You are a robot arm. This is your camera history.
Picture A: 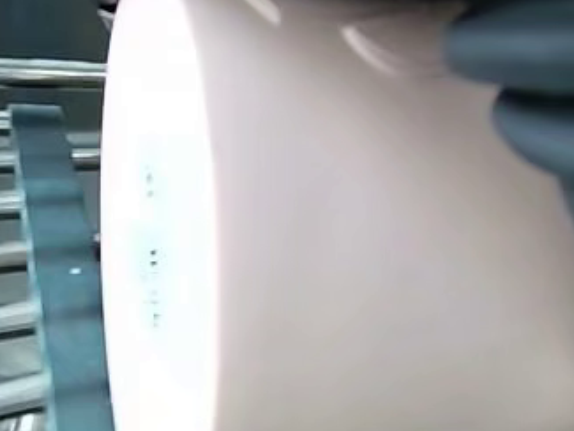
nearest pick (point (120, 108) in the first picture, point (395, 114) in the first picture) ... point (395, 114) in the first picture
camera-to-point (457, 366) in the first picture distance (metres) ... 0.070
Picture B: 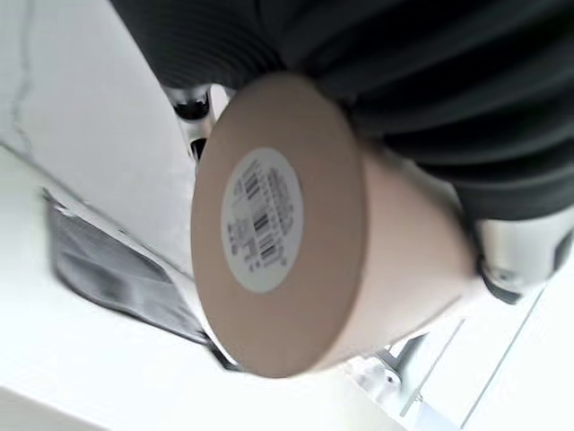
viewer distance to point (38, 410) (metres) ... 0.163
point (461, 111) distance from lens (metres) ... 0.049
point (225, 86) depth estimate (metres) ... 0.091
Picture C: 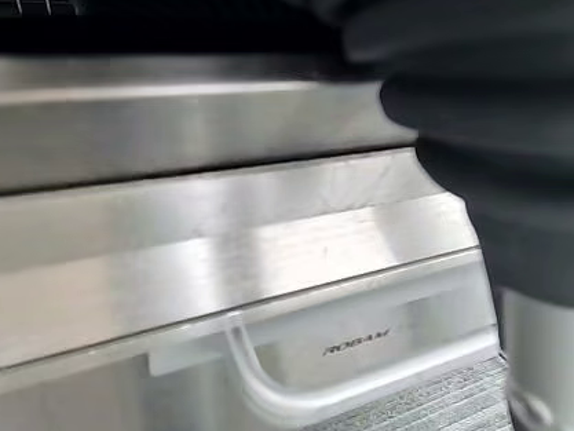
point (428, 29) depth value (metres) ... 0.060
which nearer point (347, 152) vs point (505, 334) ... point (505, 334)
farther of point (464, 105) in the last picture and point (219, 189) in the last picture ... point (219, 189) in the last picture
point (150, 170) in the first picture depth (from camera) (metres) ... 0.086
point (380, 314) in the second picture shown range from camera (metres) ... 0.069
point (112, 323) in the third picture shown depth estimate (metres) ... 0.157
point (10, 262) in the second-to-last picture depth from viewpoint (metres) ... 0.283
